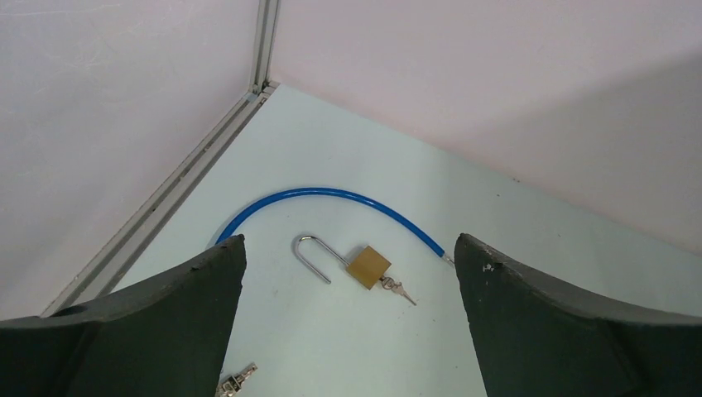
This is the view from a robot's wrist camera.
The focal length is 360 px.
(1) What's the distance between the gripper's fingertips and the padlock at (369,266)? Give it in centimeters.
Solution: 37.3 cm
